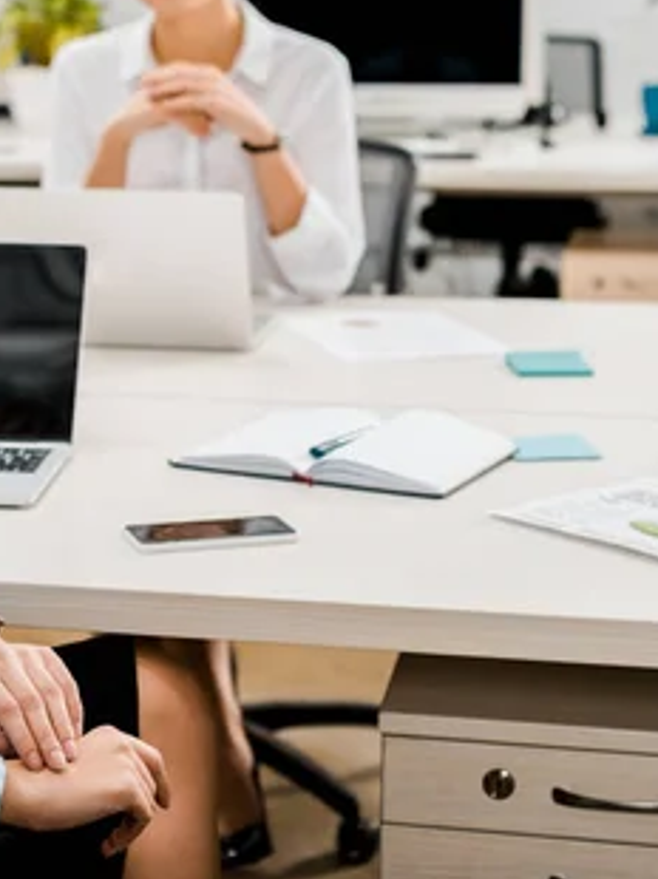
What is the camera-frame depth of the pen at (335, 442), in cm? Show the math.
Edge pixels: (309, 456), (371, 426)
True size across the view ≈ 6.8 cm
Apparent size = sqrt((371 - 309)^2 + (456 - 426)^2) = 69 px
Focal length ≈ 2020 px
Depth = focal length * true size / apparent size = 2020 * 6.8 / 69 = 199.1 cm
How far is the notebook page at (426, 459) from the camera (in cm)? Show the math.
Edge pixels: (311, 475), (515, 447)
True size across the view ≈ 20.3 cm
Apparent size = sqrt((515 - 311)^2 + (475 - 447)^2) = 206 px
Depth = focal length * true size / apparent size = 2020 * 20.3 / 206 = 199.1 cm
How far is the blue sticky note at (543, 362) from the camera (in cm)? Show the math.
Edge pixels: (505, 364), (590, 364)
True size across the view ≈ 10.2 cm
Apparent size = 590 - 505 = 85 px
Depth = focal length * true size / apparent size = 2020 * 10.2 / 85 = 242.4 cm
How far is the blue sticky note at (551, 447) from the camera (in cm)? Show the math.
Edge pixels: (513, 453), (600, 453)
True size across the view ≈ 8.7 cm
Apparent size = 600 - 513 = 87 px
Depth = focal length * true size / apparent size = 2020 * 8.7 / 87 = 202.0 cm
